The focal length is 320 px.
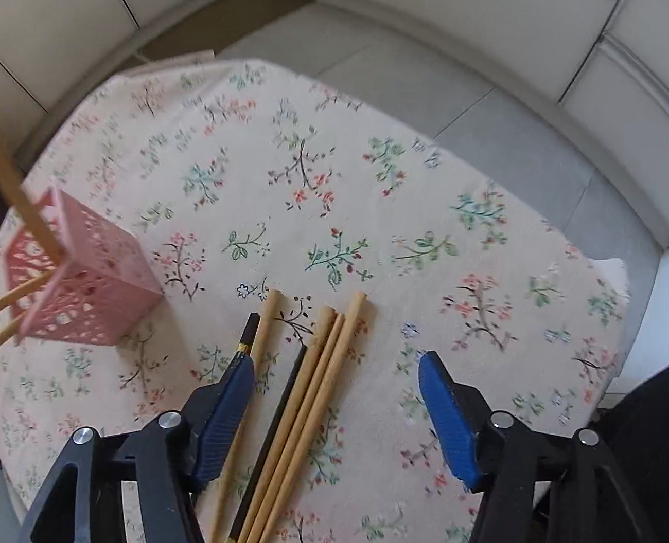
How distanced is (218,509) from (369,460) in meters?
0.116

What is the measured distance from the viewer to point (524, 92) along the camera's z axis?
1.699ft

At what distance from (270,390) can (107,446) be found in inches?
5.45

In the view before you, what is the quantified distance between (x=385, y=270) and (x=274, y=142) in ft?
0.459

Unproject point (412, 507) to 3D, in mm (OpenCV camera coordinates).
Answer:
(52, 158, 165)

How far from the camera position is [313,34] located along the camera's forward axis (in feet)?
2.181

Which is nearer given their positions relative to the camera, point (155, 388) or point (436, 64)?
point (155, 388)

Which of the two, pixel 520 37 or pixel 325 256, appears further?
pixel 520 37

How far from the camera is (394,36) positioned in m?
0.647

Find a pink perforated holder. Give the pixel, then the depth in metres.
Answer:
(81, 287), 0.137 metres

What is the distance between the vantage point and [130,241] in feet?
0.709

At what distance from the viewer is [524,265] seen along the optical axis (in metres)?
0.204

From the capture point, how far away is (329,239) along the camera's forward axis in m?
0.219

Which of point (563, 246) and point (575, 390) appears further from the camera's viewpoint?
point (563, 246)

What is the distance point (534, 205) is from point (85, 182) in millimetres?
684

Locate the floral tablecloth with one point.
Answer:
(389,189)

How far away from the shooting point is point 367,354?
0.197m

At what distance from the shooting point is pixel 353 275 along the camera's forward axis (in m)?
0.211

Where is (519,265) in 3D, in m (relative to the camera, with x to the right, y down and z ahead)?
(0.135, -0.005, 0.204)
